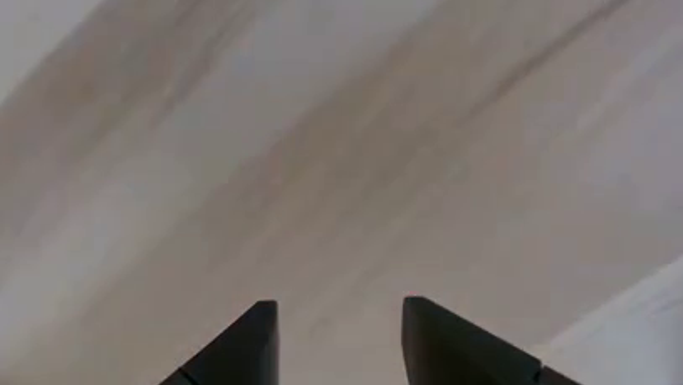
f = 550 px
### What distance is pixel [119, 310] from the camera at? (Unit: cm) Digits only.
14.2

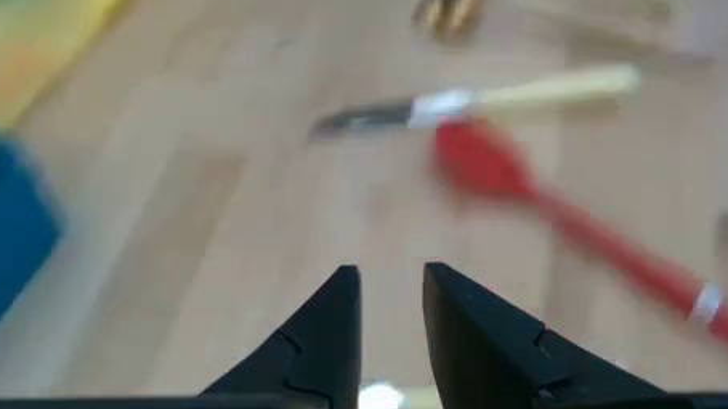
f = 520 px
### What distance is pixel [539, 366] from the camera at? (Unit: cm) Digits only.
6.5

